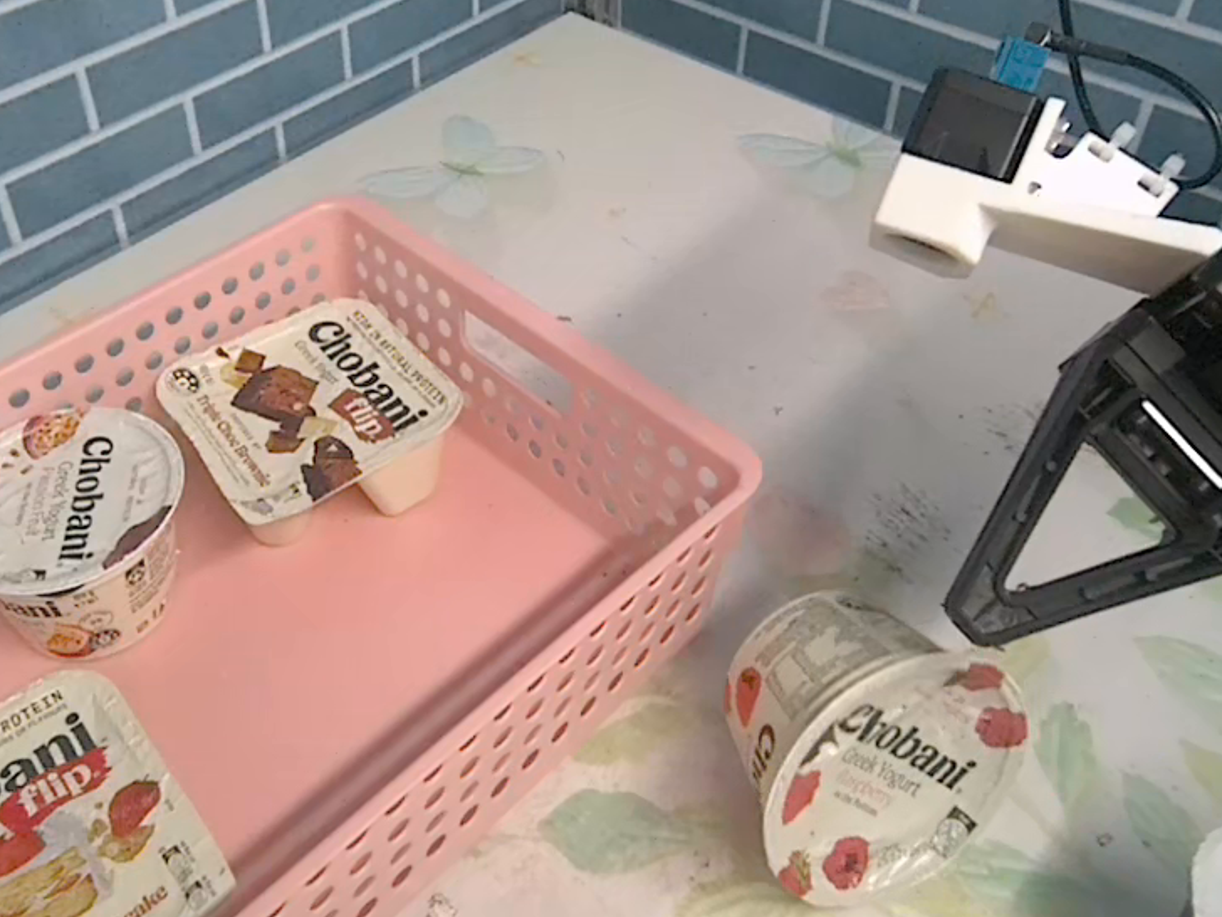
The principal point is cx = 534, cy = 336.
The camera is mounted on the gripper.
Q1. Provide the 3D position vector of the round Chobani cup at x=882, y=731 in the camera's frame, axes x right, y forward, z up, in mm.
A1. (114, 339, -88)

